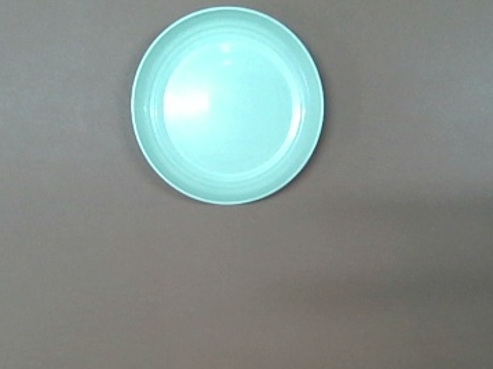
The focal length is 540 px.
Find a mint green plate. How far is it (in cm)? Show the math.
Position in the image: (227, 98)
Endpoints: (227, 7), (227, 203)
Span in pixels = 203 - 7 = 196 px
Physical span: about 19.8 cm
Distance from the camera = focal length * physical span / span in pixels = 540 * 19.8 / 196 = 54.6 cm
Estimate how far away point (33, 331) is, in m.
0.631
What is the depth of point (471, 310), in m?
0.617
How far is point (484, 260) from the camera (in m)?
0.605
